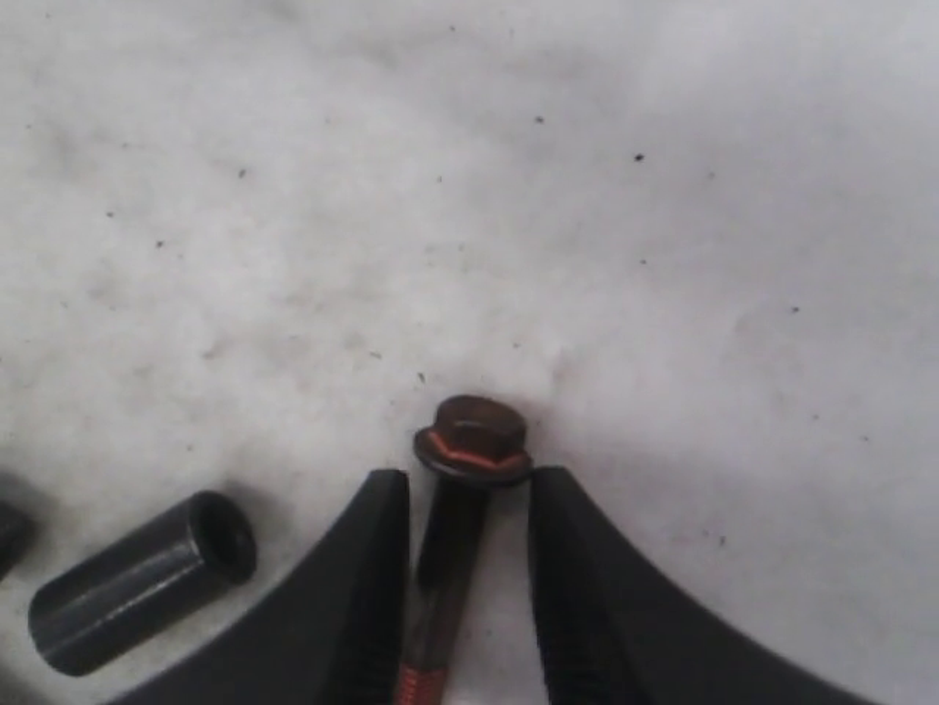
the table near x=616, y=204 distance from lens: 5 inches
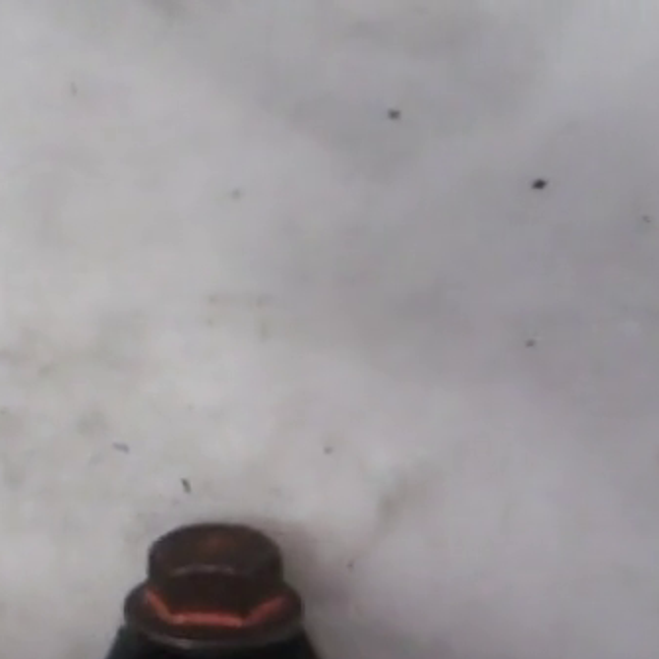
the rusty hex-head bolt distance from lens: 4 inches
